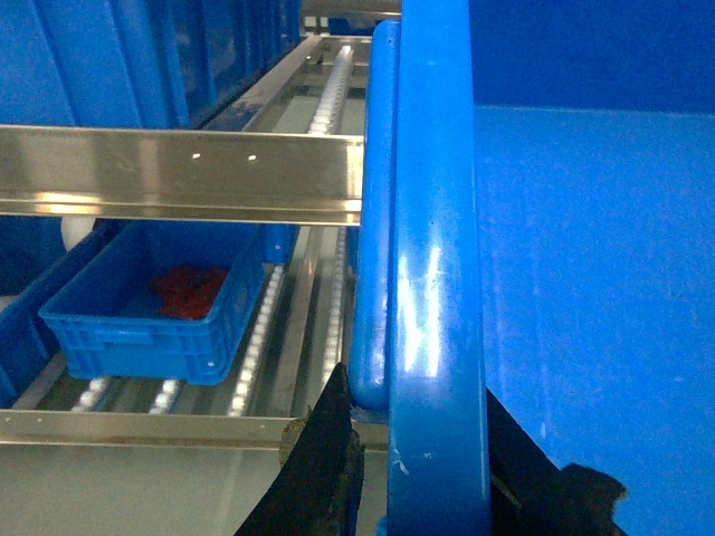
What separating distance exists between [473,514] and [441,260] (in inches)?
1.55

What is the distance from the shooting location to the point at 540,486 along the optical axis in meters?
0.067

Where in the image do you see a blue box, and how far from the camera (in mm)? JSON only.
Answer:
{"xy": [122, 56], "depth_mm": 404}

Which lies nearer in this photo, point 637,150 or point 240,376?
point 637,150

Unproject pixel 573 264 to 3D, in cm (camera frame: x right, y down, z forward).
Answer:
(11.3, -0.8, 24.8)

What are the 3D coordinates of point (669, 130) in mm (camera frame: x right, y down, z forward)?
(190, -93, 282)

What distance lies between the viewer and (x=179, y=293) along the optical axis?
1.041 meters

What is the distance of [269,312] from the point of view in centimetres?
103.5

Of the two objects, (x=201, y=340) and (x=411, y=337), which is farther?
(x=201, y=340)

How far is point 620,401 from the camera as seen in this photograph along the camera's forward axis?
0.226 meters

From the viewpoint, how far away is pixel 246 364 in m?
0.907

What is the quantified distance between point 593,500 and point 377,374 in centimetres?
3.9

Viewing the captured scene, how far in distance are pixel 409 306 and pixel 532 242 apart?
19.6cm

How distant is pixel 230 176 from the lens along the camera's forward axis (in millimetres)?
475

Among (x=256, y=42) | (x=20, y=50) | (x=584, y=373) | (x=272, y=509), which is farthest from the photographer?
(x=256, y=42)

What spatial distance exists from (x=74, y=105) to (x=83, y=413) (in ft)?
1.966

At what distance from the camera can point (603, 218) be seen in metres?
0.258

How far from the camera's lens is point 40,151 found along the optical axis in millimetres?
443
